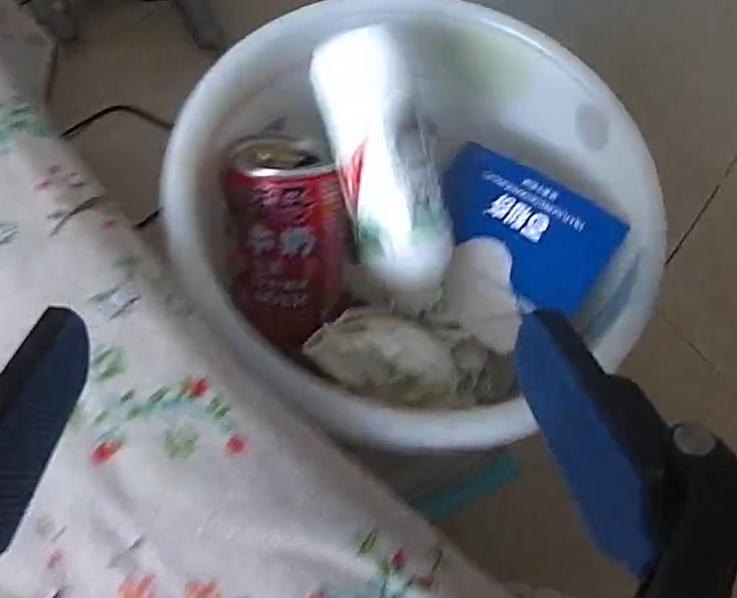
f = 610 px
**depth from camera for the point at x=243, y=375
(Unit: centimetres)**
About 16.6cm from the camera.

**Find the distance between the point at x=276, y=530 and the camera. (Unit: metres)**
0.147m.

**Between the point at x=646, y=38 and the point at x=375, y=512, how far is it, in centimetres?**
Somewhere around 80.2cm.

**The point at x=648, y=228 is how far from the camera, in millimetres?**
213mm or so.

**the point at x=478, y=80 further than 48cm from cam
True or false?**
false

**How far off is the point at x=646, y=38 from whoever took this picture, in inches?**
It's roughly 28.8in from the lens.

